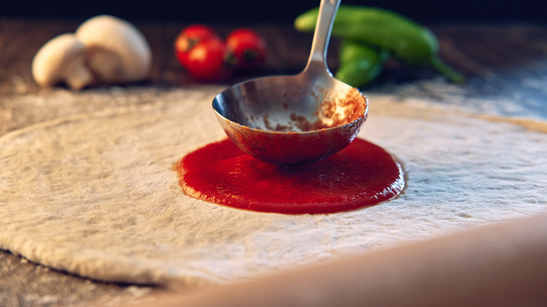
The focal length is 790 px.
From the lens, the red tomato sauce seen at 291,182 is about 404mm away.
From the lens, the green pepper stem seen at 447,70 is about 596mm away.
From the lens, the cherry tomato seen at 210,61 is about 587mm away.
